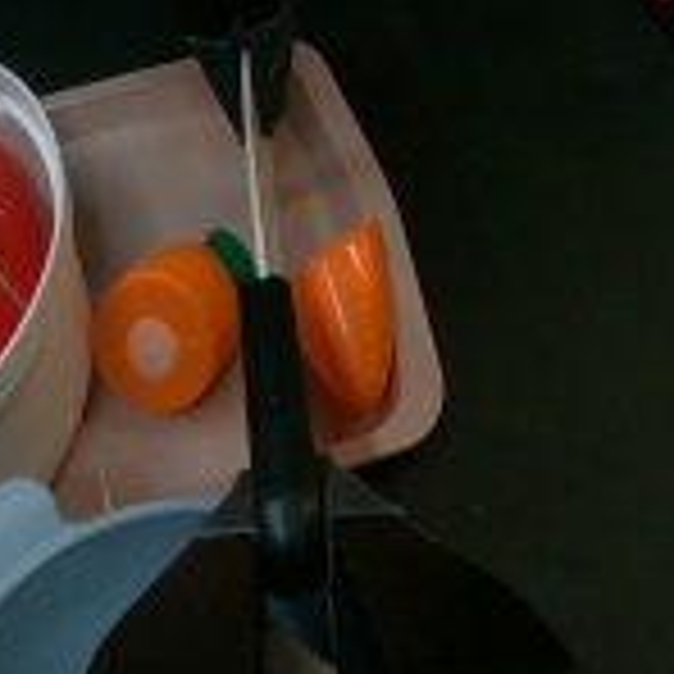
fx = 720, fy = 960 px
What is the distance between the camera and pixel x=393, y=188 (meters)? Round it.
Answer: Approximately 0.24 m.
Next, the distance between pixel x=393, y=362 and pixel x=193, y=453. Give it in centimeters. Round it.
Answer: ~6 cm
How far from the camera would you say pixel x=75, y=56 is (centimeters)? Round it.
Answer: Pixel x=75, y=56 sits about 26 cm away.
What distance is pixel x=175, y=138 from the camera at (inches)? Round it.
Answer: Roughly 10 in.
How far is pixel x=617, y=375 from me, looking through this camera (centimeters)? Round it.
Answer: Its depth is about 21 cm.
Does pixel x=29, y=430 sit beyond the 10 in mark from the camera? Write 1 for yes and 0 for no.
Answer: 0
